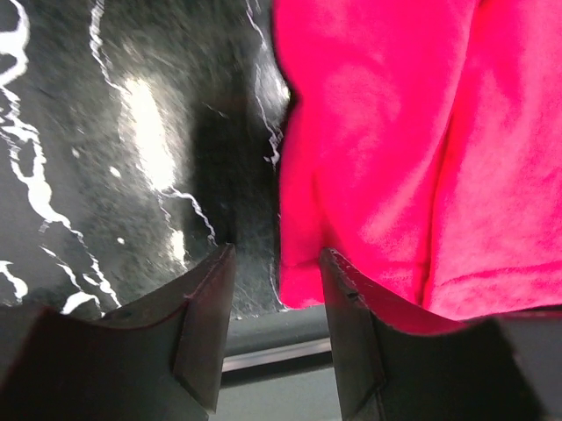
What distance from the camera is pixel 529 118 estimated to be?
0.134m

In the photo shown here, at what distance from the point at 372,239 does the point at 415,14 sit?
86mm

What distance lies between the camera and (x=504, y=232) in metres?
0.154

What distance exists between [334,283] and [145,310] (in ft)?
0.209

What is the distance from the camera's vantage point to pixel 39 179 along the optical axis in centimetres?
13.0

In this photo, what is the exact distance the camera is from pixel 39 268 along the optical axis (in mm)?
144

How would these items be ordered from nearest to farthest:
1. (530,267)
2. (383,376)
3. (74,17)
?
(383,376) → (74,17) → (530,267)

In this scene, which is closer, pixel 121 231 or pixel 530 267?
pixel 121 231

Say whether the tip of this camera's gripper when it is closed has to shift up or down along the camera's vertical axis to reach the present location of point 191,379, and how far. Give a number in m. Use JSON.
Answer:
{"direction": "down", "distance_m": 0.021}

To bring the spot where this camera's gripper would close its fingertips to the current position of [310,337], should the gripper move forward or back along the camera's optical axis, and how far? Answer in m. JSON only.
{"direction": "forward", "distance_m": 0.030}

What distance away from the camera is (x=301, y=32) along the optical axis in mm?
118

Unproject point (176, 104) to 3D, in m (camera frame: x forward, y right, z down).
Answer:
(0.126, -0.039, -0.040)

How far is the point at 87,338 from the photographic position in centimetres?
4.3

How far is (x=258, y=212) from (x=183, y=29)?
0.074 metres

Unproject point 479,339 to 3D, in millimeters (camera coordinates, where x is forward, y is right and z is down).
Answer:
(38, 22, 14)

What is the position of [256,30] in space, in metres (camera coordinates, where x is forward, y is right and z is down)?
(0.120, -0.009, -0.065)

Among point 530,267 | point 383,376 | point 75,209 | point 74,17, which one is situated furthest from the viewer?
point 530,267

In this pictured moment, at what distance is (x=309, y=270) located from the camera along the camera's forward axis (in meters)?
0.155

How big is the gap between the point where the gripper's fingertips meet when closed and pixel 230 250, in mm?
21

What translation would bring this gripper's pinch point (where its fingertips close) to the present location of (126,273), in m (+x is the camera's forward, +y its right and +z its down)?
(0.000, -0.067, 0.007)

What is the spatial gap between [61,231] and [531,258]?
0.692ft

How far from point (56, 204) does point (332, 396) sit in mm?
172

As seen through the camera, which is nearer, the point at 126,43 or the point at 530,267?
the point at 126,43

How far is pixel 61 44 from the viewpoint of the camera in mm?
114

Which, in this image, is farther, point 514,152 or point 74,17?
point 514,152

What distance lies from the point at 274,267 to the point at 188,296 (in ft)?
0.234

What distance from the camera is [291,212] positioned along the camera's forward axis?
0.144 m
